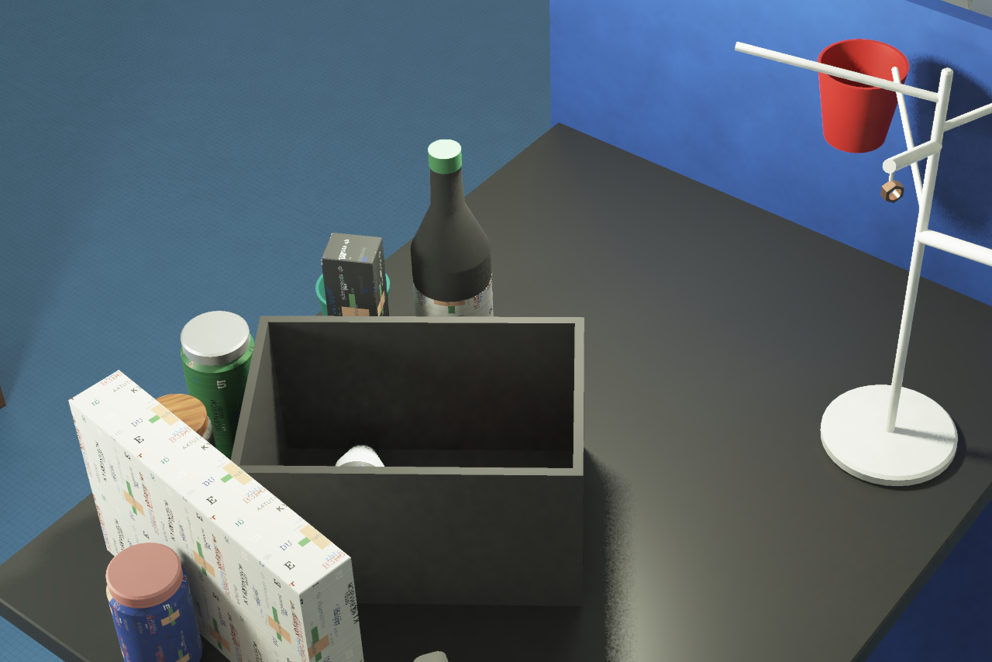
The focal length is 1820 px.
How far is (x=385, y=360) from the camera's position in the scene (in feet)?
5.61

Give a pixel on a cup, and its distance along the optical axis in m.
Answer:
(859, 107), 1.717 m

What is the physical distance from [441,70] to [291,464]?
2.07 meters

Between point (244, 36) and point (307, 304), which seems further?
point (244, 36)

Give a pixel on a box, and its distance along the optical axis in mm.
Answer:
(216,532), 1470 mm

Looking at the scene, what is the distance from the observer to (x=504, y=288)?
77.53 inches

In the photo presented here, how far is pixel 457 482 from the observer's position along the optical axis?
153.8 cm

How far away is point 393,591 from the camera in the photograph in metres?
1.64

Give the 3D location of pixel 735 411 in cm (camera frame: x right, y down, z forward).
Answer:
(23.9, 8.0, 181.9)

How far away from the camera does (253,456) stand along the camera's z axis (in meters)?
1.61

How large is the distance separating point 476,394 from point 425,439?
0.264 ft

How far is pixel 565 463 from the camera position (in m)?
1.77

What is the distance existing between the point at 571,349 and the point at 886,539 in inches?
13.42

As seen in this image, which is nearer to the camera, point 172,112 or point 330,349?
point 330,349

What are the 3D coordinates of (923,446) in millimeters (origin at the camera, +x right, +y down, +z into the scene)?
(412, 112, 1756)

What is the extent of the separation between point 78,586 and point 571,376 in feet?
1.62

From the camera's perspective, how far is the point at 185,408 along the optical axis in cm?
166.7

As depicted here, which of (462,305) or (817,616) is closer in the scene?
(817,616)

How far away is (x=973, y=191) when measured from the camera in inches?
73.09
